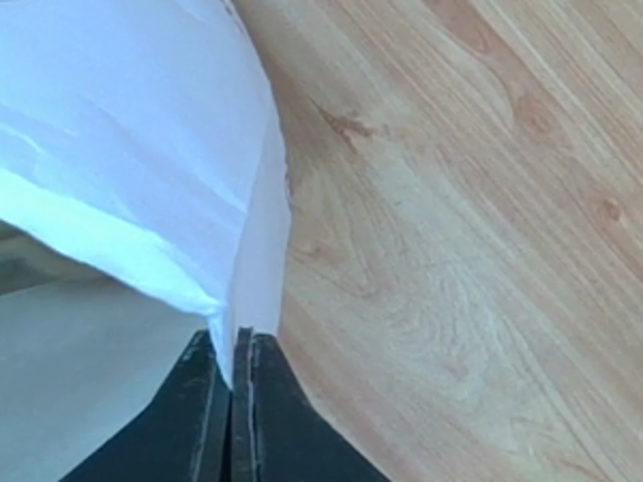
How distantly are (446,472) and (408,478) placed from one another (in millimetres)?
16

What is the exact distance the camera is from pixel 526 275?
391 mm

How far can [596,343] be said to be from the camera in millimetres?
394

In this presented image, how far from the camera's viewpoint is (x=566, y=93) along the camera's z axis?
1.261 ft

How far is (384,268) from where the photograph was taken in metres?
0.391

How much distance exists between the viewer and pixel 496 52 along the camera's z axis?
0.383m

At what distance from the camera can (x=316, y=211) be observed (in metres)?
0.389

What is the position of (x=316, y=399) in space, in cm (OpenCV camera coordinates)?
(-0.3, 6.8, 39.7)

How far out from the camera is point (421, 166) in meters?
0.387

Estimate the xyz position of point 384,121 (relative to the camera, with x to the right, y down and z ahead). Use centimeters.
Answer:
(2.5, -5.0, 38.6)

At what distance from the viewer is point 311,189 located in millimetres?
388

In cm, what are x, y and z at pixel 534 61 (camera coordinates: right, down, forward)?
(8.5, -7.3, 38.3)

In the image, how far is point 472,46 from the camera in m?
0.383

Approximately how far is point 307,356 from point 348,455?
30.4 centimetres

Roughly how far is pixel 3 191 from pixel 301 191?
0.261 meters
